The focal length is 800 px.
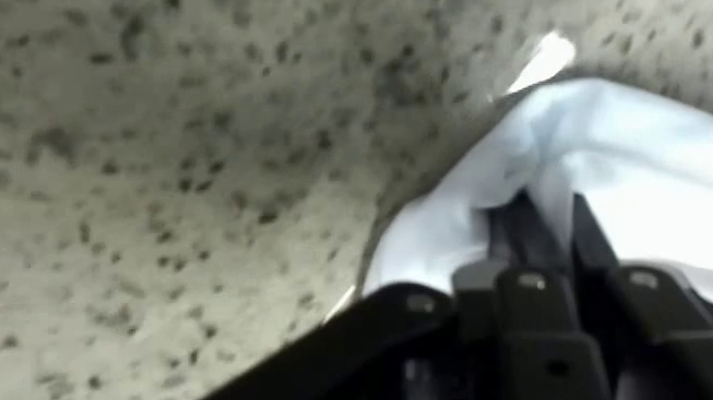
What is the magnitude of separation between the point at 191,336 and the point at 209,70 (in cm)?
5.3

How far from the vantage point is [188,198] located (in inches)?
5.97

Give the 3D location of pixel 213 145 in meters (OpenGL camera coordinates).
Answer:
(-0.026, 0.010, -0.149)

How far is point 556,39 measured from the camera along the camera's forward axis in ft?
0.53

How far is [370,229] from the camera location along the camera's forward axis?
0.539ft

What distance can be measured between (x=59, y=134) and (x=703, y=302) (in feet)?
0.36

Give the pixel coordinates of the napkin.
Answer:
(670,183)

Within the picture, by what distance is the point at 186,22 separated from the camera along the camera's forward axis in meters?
0.14

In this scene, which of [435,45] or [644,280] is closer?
[644,280]

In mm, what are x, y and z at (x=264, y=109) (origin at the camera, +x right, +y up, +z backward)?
(-17, 17, -150)

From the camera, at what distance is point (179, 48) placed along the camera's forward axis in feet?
0.47

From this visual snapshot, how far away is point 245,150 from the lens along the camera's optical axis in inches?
5.96

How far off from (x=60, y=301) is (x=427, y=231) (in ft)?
0.23

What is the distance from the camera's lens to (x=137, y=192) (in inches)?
5.86

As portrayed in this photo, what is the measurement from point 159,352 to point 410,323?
6.4 centimetres

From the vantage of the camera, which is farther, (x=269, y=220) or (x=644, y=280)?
(x=269, y=220)

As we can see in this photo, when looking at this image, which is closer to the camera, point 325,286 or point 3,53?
point 3,53

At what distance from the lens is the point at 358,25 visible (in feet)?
0.49

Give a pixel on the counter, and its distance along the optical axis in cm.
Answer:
[26,52], 13.6 cm
